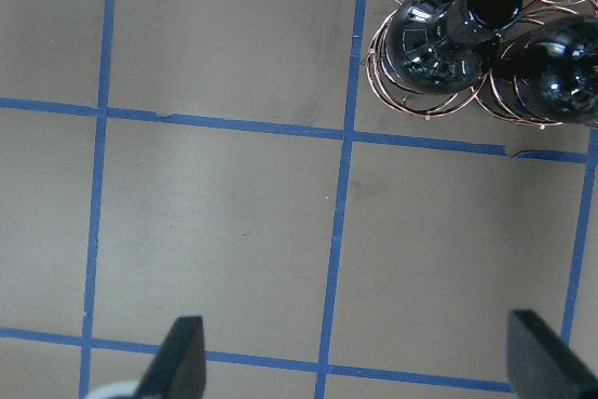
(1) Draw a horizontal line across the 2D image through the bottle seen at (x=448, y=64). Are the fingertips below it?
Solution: Yes.
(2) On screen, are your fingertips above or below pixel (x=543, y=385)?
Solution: In the photo, the fingertips are above pixel (x=543, y=385).
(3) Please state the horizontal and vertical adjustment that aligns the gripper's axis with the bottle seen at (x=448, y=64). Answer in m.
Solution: The gripper should go 0.069 metres right and 0.091 metres up.
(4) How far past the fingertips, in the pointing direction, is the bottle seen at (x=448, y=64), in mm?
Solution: Something like 157 millimetres.
